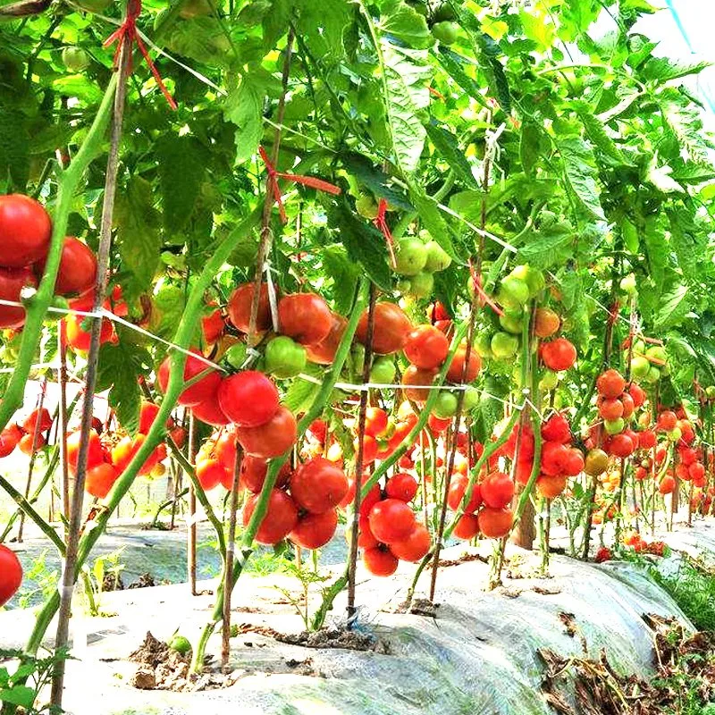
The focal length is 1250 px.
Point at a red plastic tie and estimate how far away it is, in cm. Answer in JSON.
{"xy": [293, 179], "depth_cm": 149.7}
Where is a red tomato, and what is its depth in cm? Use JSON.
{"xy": [189, 374], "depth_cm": 150.8}
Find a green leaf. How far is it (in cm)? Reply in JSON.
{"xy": [138, 235], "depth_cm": 153.1}
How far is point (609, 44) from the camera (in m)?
1.942
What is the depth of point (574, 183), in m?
1.593
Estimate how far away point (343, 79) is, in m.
1.443
